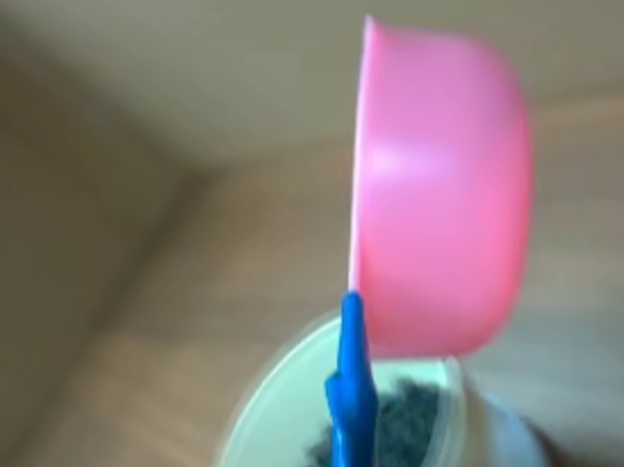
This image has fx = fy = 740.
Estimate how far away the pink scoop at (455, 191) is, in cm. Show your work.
True size ~ 3.6 cm
Opposite edges: (353, 187), (530, 194)
Apparent size = sqrt((530 - 353)**2 + (194 - 187)**2) = 177 px
Distance from the camera = focal length * true size / apparent size = 740 * 3.6 / 177 = 15.1 cm
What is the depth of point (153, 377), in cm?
82.4
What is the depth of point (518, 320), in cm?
48.0
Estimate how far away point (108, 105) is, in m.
1.018
